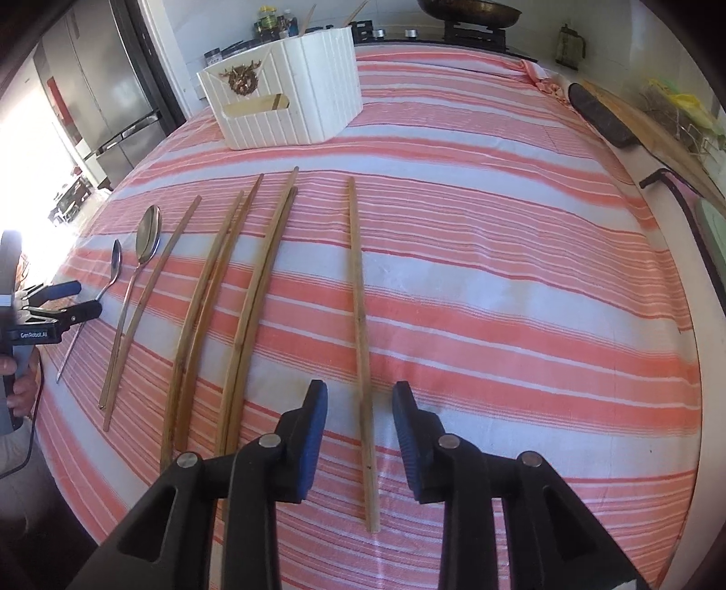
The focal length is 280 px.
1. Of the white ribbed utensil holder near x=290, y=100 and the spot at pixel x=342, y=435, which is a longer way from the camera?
the white ribbed utensil holder near x=290, y=100
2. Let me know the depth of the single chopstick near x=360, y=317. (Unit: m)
approximately 0.148 m
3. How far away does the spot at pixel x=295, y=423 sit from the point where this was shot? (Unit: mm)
approximately 89 mm
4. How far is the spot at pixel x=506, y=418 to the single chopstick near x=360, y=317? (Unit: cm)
approximately 9.1 cm
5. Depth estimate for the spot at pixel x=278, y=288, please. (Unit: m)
approximately 0.164 m
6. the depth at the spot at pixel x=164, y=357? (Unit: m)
approximately 0.150 m
